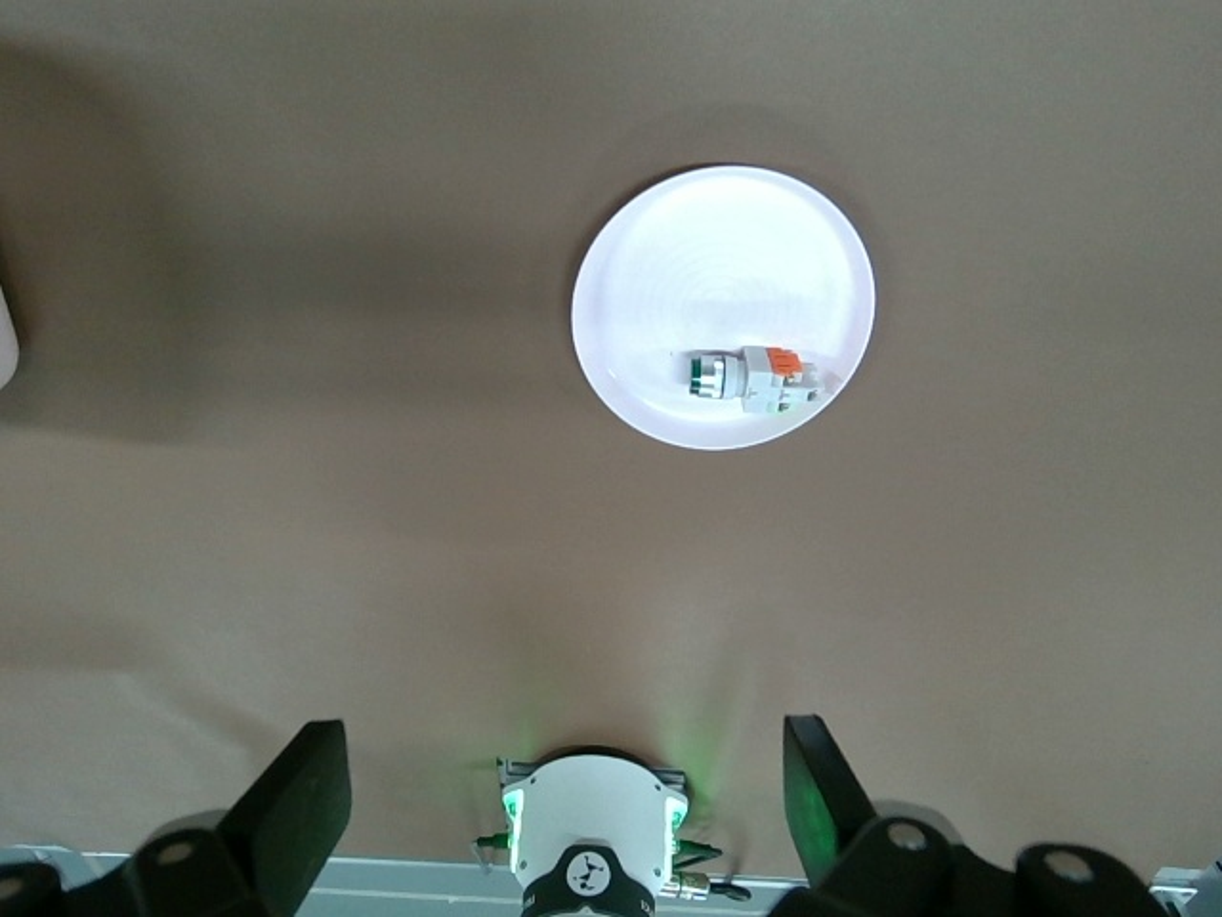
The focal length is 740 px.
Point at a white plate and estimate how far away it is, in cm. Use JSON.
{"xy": [732, 256], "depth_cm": 44.8}
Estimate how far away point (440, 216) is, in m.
0.44
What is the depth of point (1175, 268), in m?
0.45
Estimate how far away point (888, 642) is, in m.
0.63
